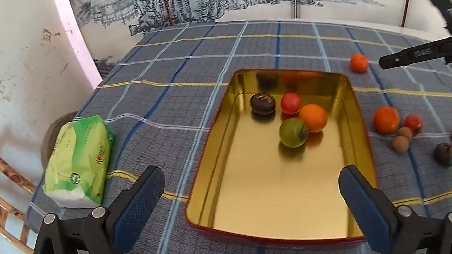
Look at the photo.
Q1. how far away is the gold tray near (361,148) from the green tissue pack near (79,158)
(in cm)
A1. 35.7cm

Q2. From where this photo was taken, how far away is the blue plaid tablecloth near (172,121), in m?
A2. 0.316m

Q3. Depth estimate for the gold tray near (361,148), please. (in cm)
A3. 21.8cm

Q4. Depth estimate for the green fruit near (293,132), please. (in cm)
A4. 24.3cm

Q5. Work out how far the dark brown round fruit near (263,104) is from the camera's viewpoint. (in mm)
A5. 299mm

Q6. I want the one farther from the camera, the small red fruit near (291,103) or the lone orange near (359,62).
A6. the lone orange

